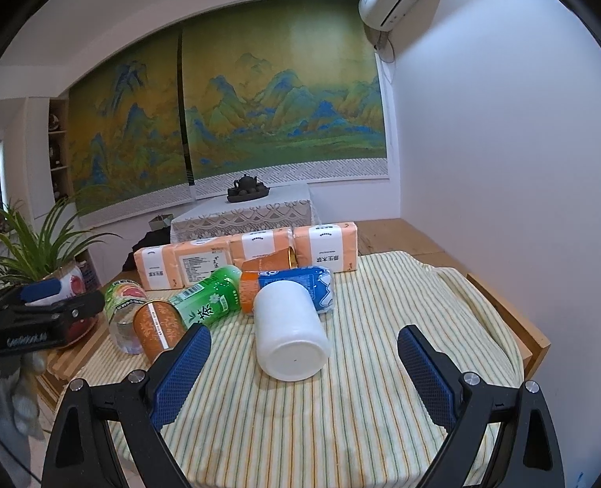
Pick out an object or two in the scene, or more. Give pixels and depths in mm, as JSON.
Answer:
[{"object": "white cup", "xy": [290, 331], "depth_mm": 207}]

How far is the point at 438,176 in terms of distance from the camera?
1.167 m

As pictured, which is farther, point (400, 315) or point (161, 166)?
point (161, 166)

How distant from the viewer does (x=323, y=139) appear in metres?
1.645

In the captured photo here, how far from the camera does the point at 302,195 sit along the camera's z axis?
48.32 inches

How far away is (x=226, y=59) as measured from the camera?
1.385 meters

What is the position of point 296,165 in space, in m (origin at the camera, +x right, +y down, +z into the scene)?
(-0.028, -0.572, 1.715)

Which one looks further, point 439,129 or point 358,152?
point 358,152

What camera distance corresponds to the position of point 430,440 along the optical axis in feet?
0.431

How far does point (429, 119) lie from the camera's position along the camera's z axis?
1.113m

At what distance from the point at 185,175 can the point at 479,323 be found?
1.938 meters

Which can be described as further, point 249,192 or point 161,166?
point 161,166

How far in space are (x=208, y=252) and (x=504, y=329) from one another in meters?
0.501

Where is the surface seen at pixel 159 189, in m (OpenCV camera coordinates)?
(-1.151, -0.457, 1.712)

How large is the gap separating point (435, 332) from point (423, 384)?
229mm

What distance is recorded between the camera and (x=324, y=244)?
0.419 meters

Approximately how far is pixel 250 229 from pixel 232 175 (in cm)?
79.4

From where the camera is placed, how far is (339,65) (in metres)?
1.427
